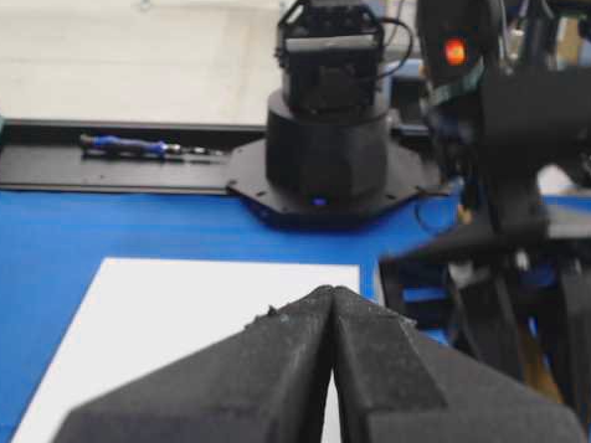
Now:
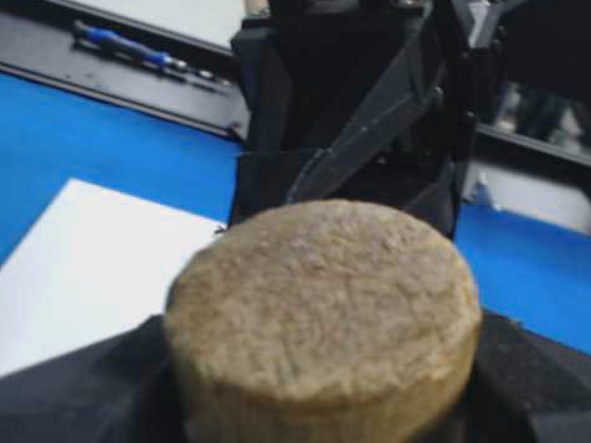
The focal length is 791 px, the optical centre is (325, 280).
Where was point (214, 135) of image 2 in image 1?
[217, 196]
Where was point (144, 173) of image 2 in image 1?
[165, 239]
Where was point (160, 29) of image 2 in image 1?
[152, 123]
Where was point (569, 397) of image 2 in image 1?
on the gripper
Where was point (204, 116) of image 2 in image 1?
[205, 183]
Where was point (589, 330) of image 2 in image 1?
hidden
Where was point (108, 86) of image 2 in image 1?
[120, 180]
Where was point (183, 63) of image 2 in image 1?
[178, 147]
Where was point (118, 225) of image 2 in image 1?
[152, 284]
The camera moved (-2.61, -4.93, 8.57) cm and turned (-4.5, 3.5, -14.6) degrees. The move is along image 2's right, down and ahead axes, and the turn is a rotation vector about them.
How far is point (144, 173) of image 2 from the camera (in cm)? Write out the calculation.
In image 1: (165, 239)
Lens distortion: small
Without the rotation = (165, 239) rotated by (4.5, -3.5, 14.6) degrees = (137, 130)
Shift in y = 130 − 173 = -43 px
Pixels from centre = 130 − 280 = -150 px
Depth = (focal length × move down − pixels from centre × move ahead) ÷ shift = (791 × (-4.93) − (-150) × 8.57) ÷ (-43) = (-3899.63 − (-1285.5)) ÷ (-43) = -2614.13 ÷ (-43) = 60.8 cm
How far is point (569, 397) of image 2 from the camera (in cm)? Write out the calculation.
In image 1: it moves with the camera, so can't triangulate
Depth ≈ 9.8 cm
